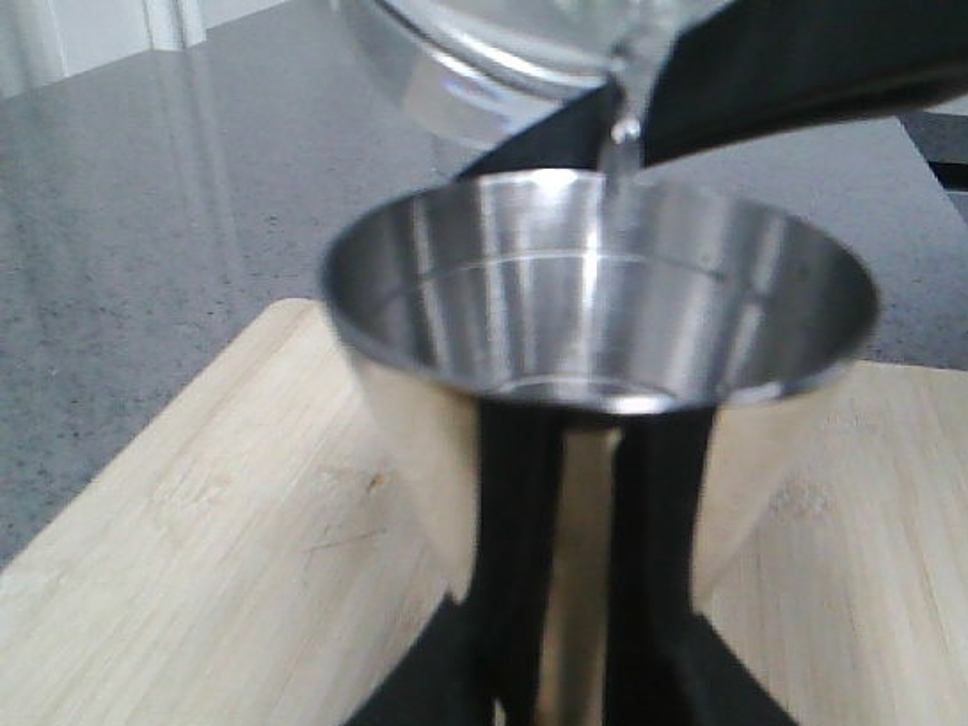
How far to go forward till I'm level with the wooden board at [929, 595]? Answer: 0.086 metres
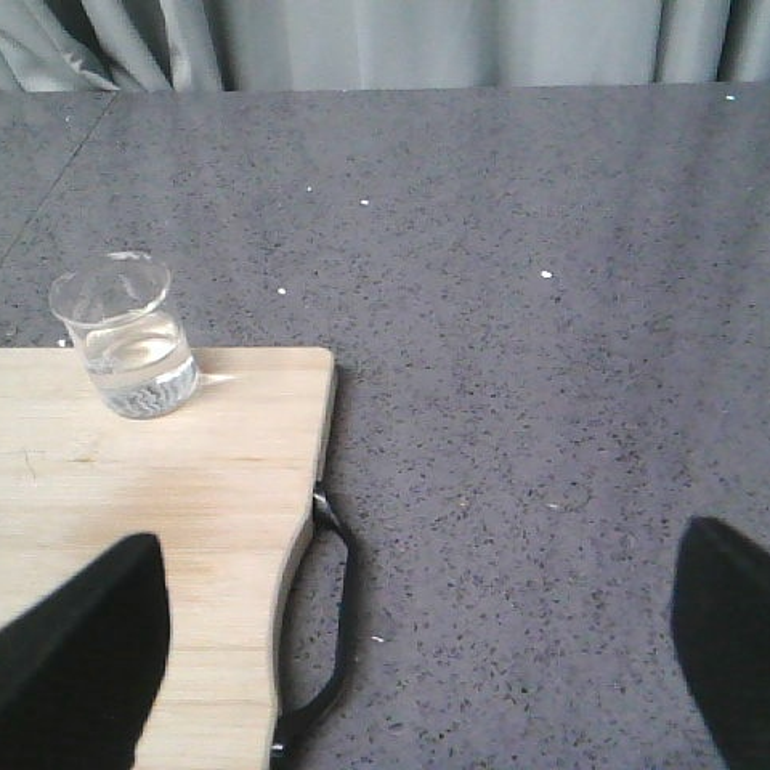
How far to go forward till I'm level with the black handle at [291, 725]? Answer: 0.107 metres
